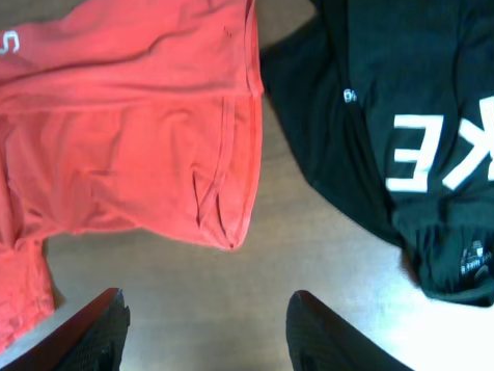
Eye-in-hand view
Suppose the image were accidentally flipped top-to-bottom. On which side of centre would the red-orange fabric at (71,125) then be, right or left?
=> left
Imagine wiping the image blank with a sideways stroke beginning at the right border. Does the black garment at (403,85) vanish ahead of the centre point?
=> yes
